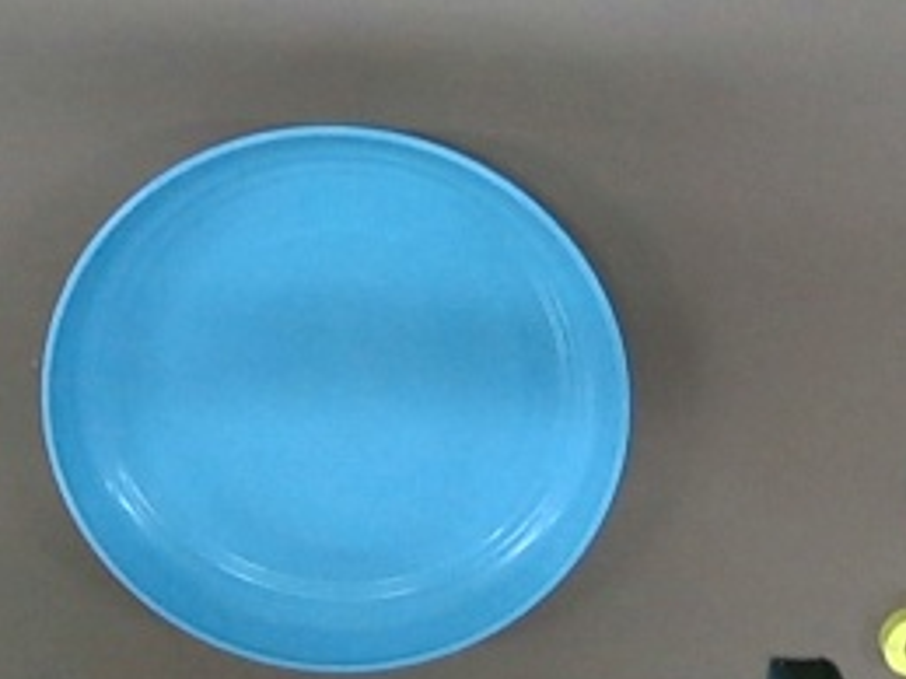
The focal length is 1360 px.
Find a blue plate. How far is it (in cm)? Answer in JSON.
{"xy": [341, 372], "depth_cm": 47.7}
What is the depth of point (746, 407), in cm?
48.4
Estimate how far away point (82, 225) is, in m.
0.466
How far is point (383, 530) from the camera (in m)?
0.490
